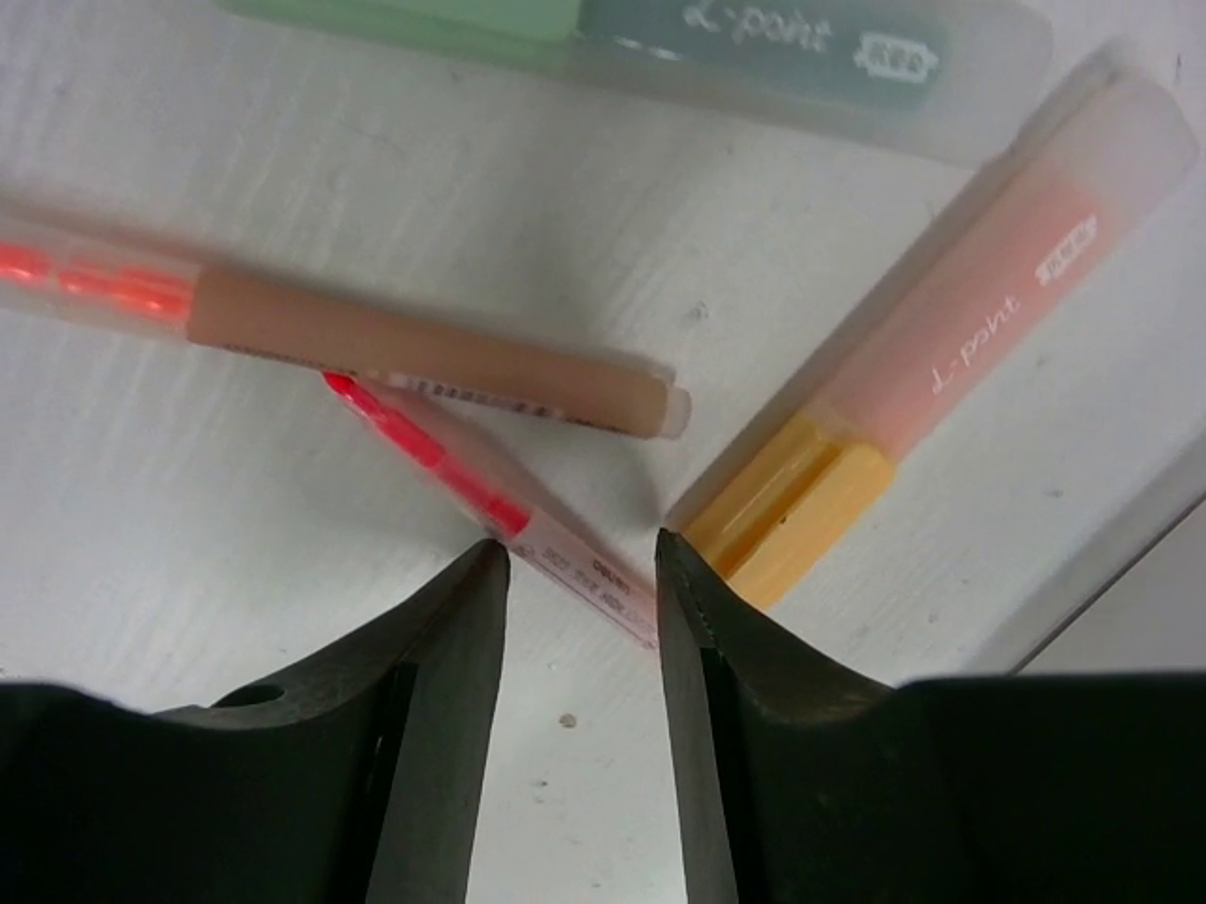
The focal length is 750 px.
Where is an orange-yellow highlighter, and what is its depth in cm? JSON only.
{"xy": [1103, 170], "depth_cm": 12.8}
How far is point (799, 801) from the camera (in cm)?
4.8
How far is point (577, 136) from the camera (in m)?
0.113
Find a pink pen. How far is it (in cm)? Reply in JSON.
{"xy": [434, 437], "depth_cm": 13.0}
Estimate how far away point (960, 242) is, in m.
0.133
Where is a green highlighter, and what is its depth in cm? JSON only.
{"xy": [918, 76], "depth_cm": 10.7}
